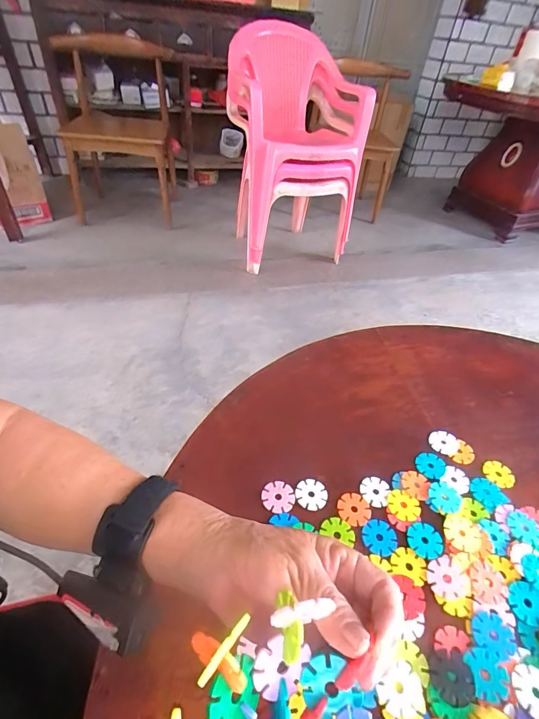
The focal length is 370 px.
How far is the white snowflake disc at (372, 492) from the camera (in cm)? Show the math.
Edge pixels: (374, 476), (374, 507)
Physical span ≈ 3.2 cm
Span in the image = 507 − 476 = 31 px
Depth = focal length × physical span / span in the image = 370 × 3.2 / 31 = 38.2 cm
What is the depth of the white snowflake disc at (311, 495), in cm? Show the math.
Edge pixels: (295, 495), (328, 495)
Physical span ≈ 3.3 cm
Span in the image = 328 − 295 = 33 px
Depth = focal length × physical span / span in the image = 370 × 3.3 / 33 = 37.0 cm
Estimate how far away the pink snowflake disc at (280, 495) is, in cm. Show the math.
Edge pixels: (261, 497), (295, 497)
Physical span ≈ 3.4 cm
Span in the image = 295 − 261 = 34 px
Depth = focal length × physical span / span in the image = 370 × 3.4 / 34 = 37.0 cm
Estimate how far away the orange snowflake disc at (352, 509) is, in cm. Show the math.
Edge pixels: (354, 492), (354, 527)
Physical span ≈ 3.4 cm
Span in the image = 527 − 492 = 35 px
Depth = focal length × physical span / span in the image = 370 × 3.4 / 35 = 35.9 cm
